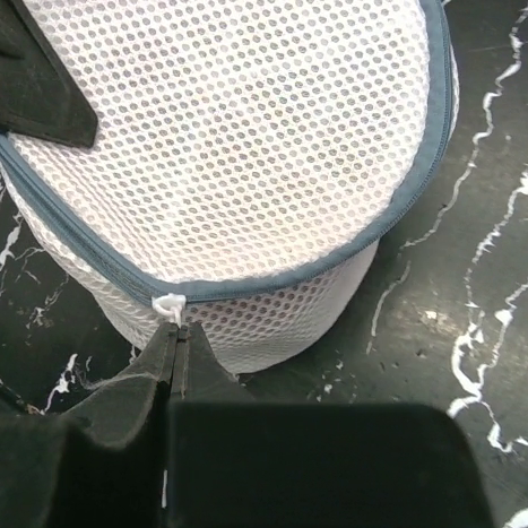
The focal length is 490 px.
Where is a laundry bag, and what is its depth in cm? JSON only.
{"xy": [275, 102], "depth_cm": 15.7}
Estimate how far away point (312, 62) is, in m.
0.153
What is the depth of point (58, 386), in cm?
31.6
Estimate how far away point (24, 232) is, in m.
0.354
